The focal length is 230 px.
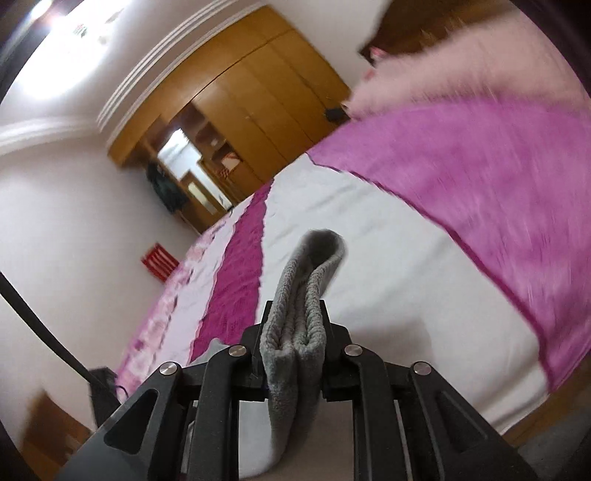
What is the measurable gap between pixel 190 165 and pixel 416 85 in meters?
3.291

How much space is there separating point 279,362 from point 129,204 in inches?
127.38

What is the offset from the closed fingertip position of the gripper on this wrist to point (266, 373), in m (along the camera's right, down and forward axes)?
(-0.011, 0.009, -0.056)

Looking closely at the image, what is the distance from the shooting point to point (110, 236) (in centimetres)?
187.1

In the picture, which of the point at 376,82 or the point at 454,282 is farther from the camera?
the point at 376,82

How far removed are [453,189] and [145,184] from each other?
148.19 inches

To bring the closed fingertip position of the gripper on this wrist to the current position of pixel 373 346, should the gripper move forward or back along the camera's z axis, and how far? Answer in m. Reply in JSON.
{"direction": "forward", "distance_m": 0.058}

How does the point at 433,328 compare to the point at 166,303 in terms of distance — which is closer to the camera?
the point at 433,328

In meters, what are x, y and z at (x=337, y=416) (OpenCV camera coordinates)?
(0.036, 0.142, 0.153)

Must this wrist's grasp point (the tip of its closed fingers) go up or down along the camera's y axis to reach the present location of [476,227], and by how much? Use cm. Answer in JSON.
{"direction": "up", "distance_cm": 6.0}

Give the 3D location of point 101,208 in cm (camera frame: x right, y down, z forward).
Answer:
(-225.5, -46.9, 189.4)

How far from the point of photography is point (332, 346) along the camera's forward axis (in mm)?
83

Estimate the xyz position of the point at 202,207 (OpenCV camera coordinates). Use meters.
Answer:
(-1.348, -0.597, 3.079)

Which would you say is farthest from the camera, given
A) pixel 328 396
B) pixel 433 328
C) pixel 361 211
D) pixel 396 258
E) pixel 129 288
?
pixel 129 288

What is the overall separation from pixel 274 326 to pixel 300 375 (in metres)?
0.022

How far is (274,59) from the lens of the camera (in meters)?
2.082

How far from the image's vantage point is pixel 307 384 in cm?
7.5

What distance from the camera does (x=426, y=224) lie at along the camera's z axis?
0.836 ft

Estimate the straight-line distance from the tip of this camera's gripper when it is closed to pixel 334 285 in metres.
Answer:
0.171

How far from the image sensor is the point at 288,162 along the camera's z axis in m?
2.722

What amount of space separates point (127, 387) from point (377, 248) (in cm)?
77.6

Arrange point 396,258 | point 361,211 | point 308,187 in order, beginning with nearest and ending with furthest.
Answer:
point 396,258 < point 361,211 < point 308,187

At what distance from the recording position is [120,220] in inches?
82.99

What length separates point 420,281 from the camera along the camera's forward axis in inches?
8.04

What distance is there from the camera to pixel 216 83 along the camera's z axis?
2172mm

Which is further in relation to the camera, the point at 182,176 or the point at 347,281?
the point at 182,176

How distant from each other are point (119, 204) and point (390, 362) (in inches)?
124.14
